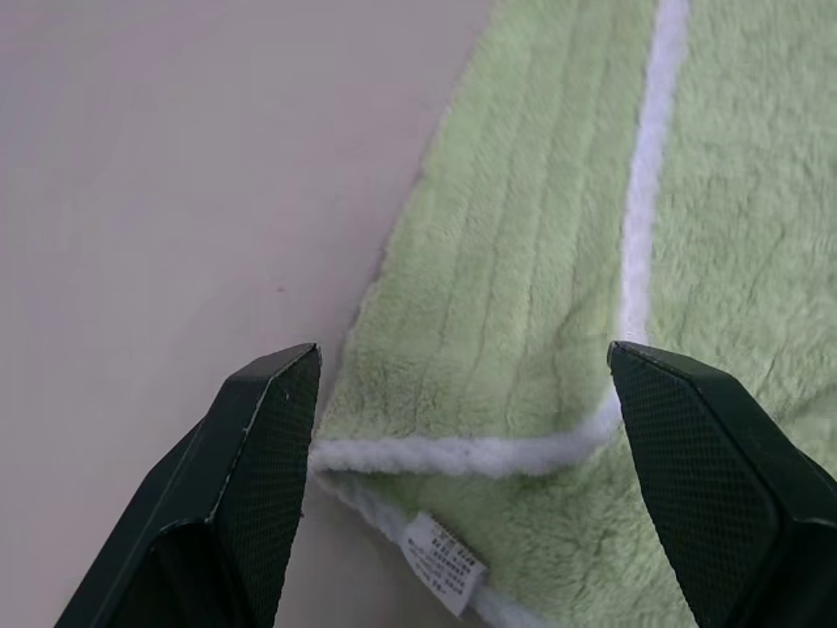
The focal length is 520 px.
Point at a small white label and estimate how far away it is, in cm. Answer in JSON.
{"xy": [444, 559], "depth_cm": 11.7}
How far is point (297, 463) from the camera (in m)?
0.087
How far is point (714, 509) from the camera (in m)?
0.067
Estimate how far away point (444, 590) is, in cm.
11.5
